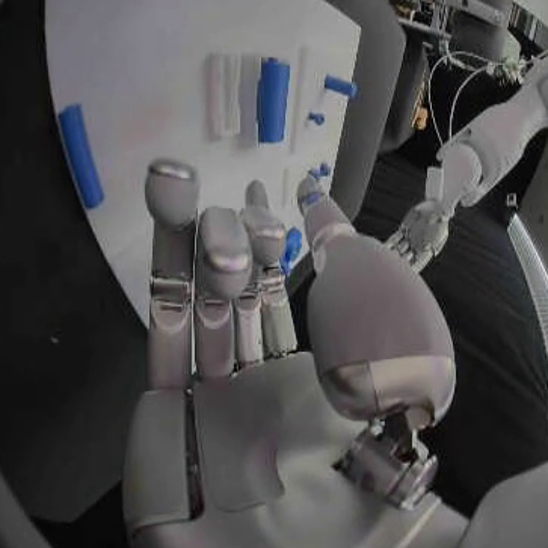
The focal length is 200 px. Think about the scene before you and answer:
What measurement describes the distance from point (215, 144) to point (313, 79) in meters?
0.15

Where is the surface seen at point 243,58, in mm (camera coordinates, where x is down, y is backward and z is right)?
(-143, -128, -30)

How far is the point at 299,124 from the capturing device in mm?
224

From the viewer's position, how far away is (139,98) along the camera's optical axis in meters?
0.09

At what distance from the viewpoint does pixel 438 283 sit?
1.01 m

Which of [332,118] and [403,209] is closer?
[332,118]

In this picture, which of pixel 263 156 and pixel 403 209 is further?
pixel 403 209

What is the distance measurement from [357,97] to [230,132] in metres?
0.31

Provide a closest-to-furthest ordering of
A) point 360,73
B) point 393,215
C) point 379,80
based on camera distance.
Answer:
point 360,73 → point 379,80 → point 393,215

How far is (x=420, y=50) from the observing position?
2.327 ft

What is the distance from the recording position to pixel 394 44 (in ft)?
1.05

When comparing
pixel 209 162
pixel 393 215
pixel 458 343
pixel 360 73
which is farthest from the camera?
pixel 393 215

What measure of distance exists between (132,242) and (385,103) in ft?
2.24

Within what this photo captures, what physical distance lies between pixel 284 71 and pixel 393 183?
2.04m

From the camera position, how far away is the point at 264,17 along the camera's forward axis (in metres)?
0.12

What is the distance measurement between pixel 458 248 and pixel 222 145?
6.216 ft

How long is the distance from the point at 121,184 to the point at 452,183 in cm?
43.9

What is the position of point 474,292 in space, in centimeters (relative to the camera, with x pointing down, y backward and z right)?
(16.2, -96.6, 137.8)

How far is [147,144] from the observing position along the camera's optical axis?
0.12 metres

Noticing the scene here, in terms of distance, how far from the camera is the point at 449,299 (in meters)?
0.94

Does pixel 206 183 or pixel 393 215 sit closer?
pixel 206 183

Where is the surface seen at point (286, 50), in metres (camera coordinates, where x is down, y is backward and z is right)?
(-0.178, -0.149, 0.008)

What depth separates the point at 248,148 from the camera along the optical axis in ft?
0.61
